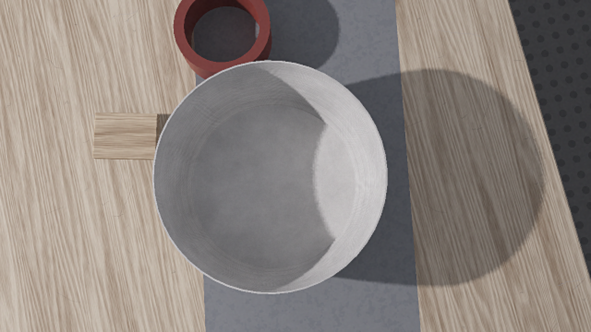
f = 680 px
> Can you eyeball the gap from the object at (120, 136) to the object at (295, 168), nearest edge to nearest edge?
~4 centimetres
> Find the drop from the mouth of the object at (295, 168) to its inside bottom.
~10 centimetres
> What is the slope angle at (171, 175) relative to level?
~78 deg
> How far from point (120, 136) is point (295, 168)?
~18 centimetres
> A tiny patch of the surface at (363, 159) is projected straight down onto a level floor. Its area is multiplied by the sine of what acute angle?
~13 deg
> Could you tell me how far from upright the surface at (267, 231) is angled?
~90 deg
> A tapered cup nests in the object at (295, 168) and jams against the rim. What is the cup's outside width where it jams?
~21 centimetres
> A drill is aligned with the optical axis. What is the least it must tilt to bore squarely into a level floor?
~7 deg
